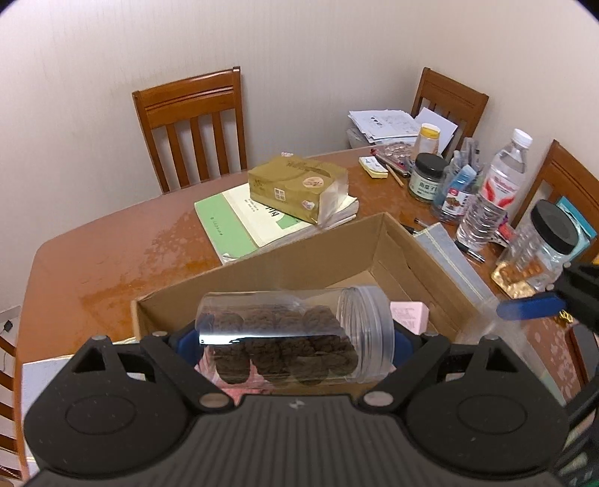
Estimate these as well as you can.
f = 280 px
By what amount is the spot at 265,35 deeper than the spot at 403,313?
=> 43.1 centimetres
depth from camera for the spot at 375,86
=> 96.4 centimetres
Tell me the distance from the camera to the cardboard box at 337,244.
=> 27.7 centimetres
Now determine: the spot at 313,231 or the spot at 217,33, which is farther from the camera?
=> The spot at 217,33
Can you measure the cardboard box at 337,244 to the spot at 371,320?
=> 16.8 centimetres
